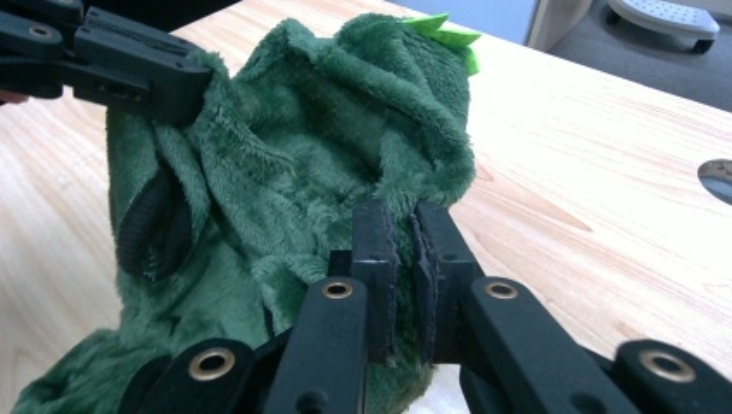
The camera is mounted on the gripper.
Seen from the camera, point (63, 23) lies at a depth of 12.5 centimeters.
Seen from the camera, point (175, 292) lies at a depth of 14.8 centimeters.
Seen from the camera, point (687, 19) lies at a depth of 131.7 centimeters.
Seen from the camera, point (530, 38) lies at a depth of 127.3 centimeters.
Seen from the camera, point (265, 85) lies at a depth of 15.3 centimeters.
Seen from the camera, point (442, 273) lies at a depth of 7.6 centimeters.
From the viewpoint of this photo, point (548, 285) is 21.9 centimeters away.
Taking depth into account, point (175, 292) and point (265, 85) are 9.1 centimeters apart.
